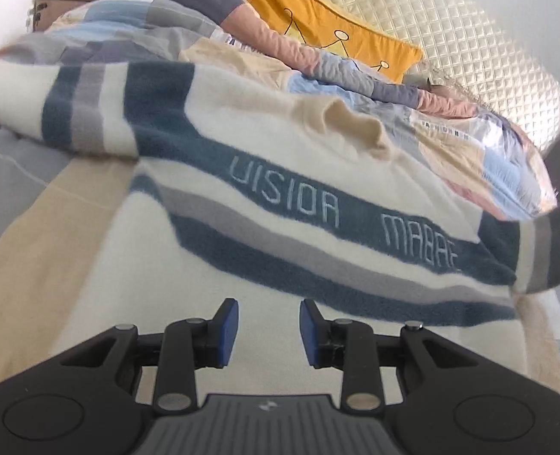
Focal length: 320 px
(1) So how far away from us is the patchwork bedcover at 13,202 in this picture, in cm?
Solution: ~21.6 cm.
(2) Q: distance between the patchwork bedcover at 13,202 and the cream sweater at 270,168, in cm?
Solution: ~28.5 cm.
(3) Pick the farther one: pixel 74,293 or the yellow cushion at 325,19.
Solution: The yellow cushion at 325,19.
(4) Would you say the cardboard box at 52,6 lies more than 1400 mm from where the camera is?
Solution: No.
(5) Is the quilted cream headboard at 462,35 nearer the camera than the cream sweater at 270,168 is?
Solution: No.
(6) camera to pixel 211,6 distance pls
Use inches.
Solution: ~24.2 in.
